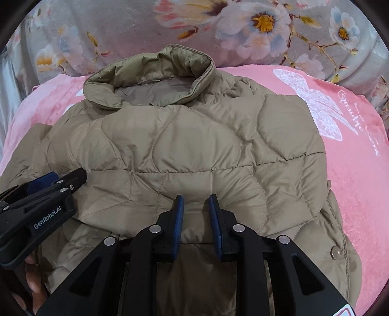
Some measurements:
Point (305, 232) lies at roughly 8.4 centimeters from the camera.
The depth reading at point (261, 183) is 11.9 centimeters.
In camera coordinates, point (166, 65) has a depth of 23.3 centimeters.
